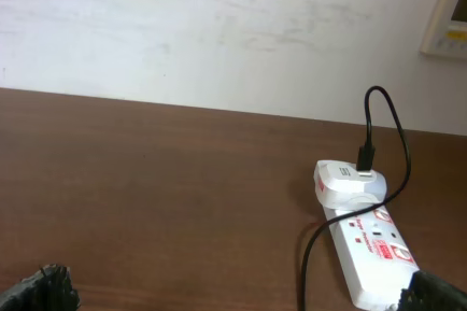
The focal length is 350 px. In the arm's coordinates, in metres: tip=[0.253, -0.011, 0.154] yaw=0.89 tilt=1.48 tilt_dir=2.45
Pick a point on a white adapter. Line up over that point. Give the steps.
White adapter: at (378, 262)
Spot straight below the gripper: below the picture
Gap right in the picture ≈ 0.134 m
Gap up in the picture ≈ 0.154 m
Picture right, in the arm's axes = (cos(yaw), sin(yaw)) = (cos(0.89), sin(0.89)) = (0.629, 0.777)
Picture up, in the arm's axes = (-sin(yaw), cos(yaw)) = (-0.777, 0.629)
Move = gap right × picture right + gap up × picture up = 0.134 × (0.629, 0.777) + 0.154 × (-0.777, 0.629) = (-0.035, 0.201) m
New position = tip + move = (0.253, -0.011) + (-0.035, 0.201) = (0.218, 0.190) m
Distance to move = √((-0.035)² + 0.201²) = 0.204 m
Already lined up (within 0.02 m)? 0.204 ≥ 0.02, so no
